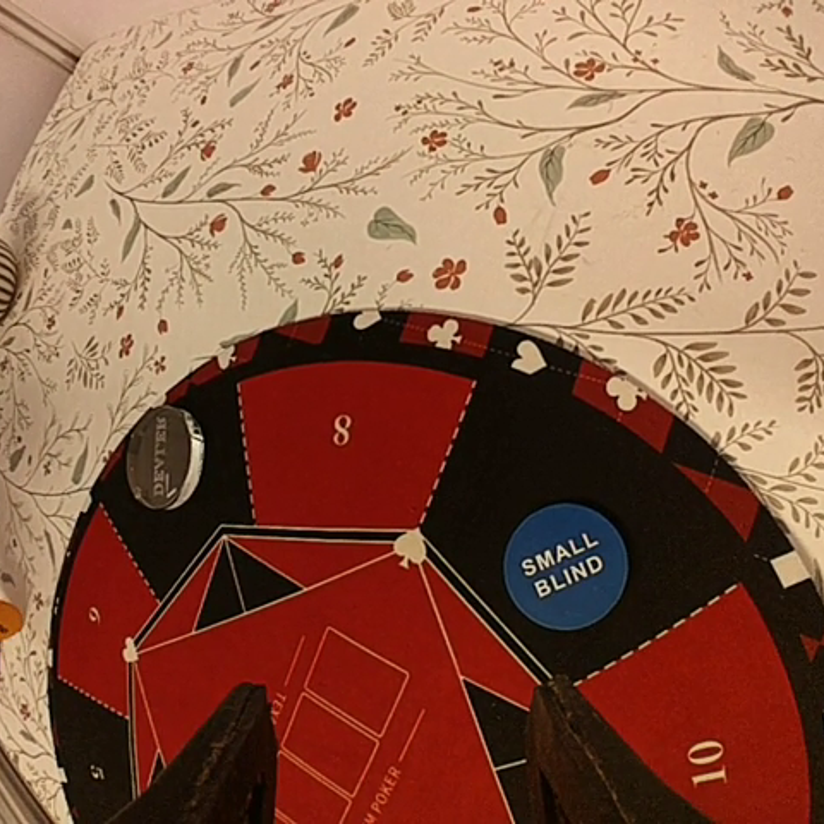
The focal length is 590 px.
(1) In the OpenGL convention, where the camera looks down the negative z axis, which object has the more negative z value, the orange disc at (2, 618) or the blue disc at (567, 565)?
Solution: The orange disc.
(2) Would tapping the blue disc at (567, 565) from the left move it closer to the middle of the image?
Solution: No.
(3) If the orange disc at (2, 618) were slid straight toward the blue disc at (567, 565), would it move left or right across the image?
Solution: Right.
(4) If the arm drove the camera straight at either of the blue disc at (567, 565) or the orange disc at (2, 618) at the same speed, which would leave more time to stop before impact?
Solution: The orange disc.
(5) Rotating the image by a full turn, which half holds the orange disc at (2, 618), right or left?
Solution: Left.
